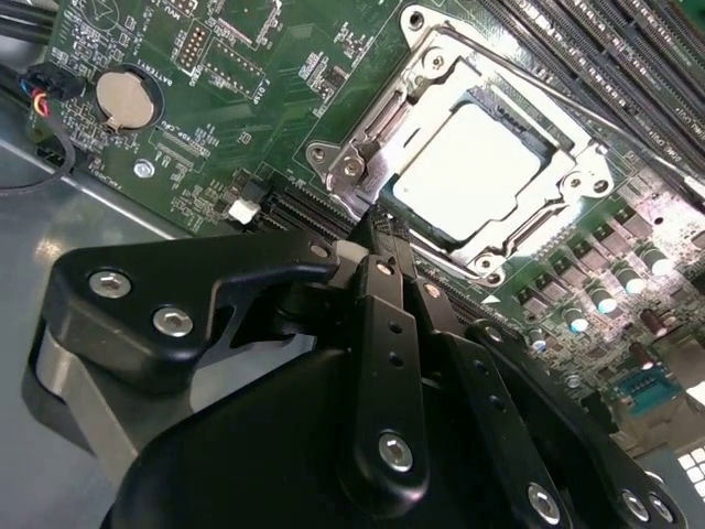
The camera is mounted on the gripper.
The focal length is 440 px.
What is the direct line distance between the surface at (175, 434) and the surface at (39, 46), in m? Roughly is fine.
About 0.17 meters.

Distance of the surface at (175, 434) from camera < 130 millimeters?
Yes.

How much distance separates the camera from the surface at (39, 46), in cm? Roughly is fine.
About 16 centimeters.

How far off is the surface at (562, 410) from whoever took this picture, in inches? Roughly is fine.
About 4 inches.

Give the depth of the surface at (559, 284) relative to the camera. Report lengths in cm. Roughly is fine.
About 19 centimeters.

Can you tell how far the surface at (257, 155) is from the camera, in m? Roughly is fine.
About 0.17 meters.

